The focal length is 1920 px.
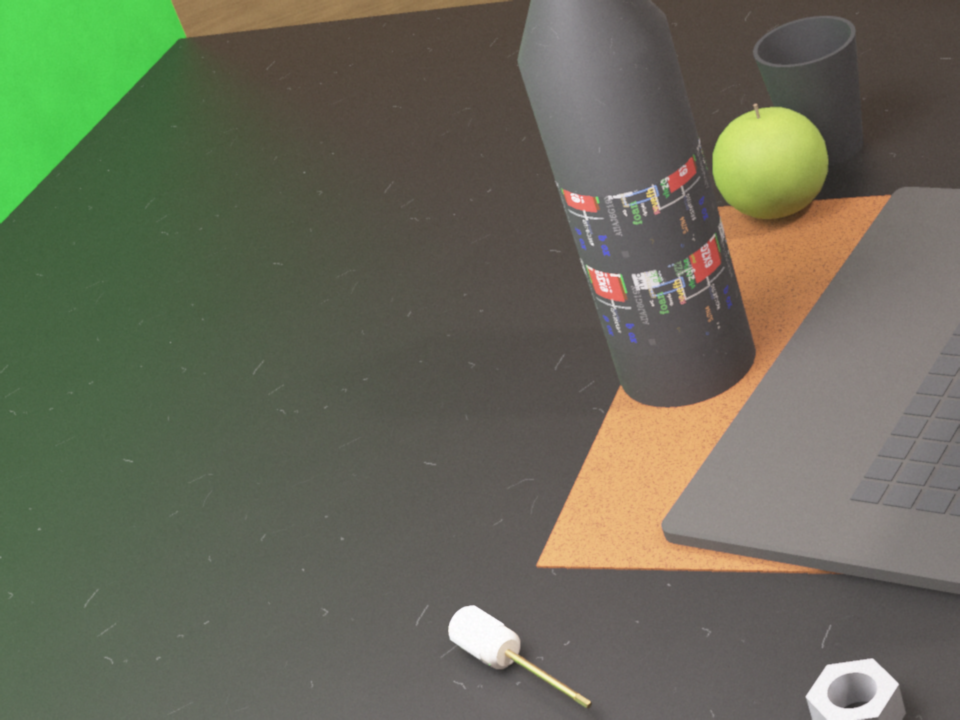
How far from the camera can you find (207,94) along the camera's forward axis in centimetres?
181.3

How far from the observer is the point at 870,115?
4.623 ft

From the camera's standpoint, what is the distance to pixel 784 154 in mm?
1281

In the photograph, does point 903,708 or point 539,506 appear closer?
point 903,708

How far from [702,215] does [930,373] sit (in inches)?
6.33

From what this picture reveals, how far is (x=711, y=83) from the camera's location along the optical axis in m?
1.525

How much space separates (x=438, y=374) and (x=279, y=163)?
413 millimetres

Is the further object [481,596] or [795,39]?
[795,39]

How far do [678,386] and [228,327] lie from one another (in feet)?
1.336

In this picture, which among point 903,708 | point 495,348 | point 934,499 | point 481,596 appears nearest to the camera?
point 903,708

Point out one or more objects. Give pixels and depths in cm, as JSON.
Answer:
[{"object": "screwdriver", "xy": [498, 646], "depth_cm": 102.8}]

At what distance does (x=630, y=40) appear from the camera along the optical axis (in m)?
1.060

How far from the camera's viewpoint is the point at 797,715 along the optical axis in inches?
37.38

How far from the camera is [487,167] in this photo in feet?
4.996

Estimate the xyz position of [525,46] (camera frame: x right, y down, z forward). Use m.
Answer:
(0.026, -0.177, 1.086)

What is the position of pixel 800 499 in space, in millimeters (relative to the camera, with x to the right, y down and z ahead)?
(177, 77, 1061)

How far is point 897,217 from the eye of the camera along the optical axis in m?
1.262

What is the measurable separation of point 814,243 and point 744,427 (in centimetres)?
21.1
